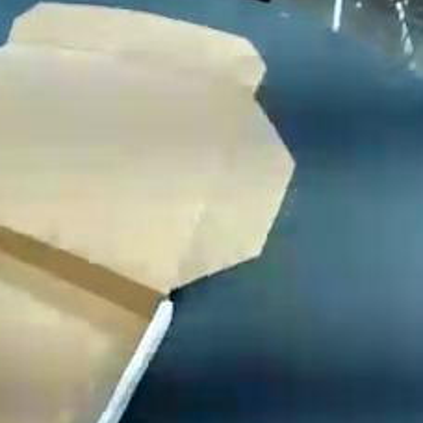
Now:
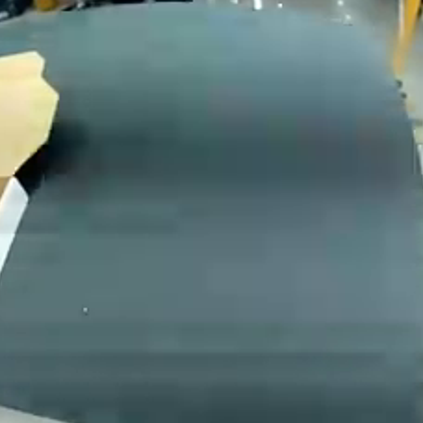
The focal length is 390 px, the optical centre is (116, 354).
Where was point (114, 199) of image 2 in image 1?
[302, 383]
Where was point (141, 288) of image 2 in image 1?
out of view
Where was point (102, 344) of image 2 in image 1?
out of view
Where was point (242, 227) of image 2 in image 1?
out of view
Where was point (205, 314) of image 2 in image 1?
out of view
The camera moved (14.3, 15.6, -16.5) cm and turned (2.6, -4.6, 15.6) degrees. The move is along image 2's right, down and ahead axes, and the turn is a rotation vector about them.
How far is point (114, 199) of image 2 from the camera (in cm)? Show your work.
Match in image 1: (302, 383)
Lens distortion: too large to triangulate
Estimated depth: about 38.7 cm
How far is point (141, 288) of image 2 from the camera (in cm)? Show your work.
Match in image 1: out of view, so can't triangulate
Estimated depth: about 35.8 cm
